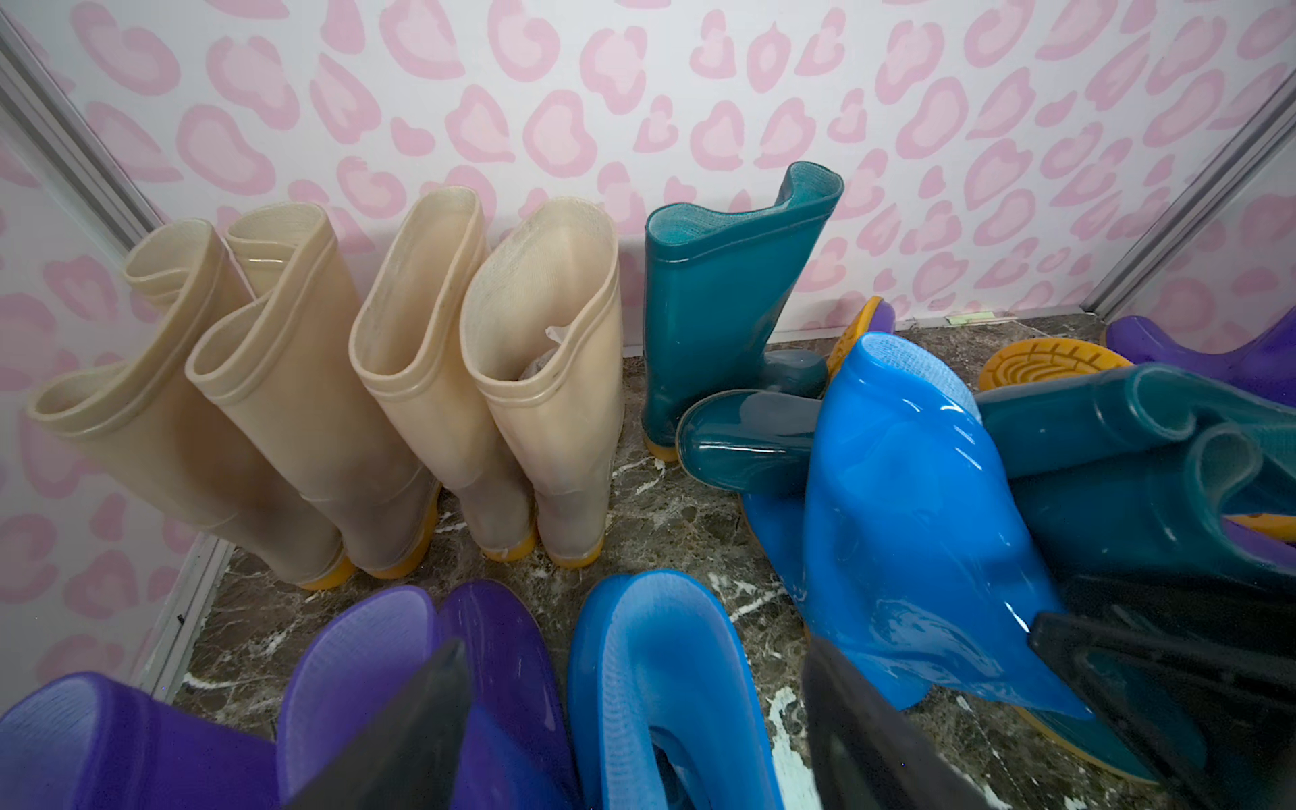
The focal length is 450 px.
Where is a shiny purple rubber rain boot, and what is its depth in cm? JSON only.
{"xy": [96, 746], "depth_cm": 12.4}
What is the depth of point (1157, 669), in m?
0.146
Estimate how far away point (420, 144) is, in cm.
42.5
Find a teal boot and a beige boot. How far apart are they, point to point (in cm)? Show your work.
Teal boot: at (726, 262), depth: about 31.3 cm
Beige boot: at (547, 288), depth: about 32.8 cm
Offset in the image plane: about 12.7 cm
Depth offset = 32.8 - 31.3 = 1.5 cm
Distance = sqrt(offset in the image plane^2 + depth offset^2) = sqrt(12.7^2 + 1.5^2) = 12.8 cm
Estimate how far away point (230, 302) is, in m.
0.270
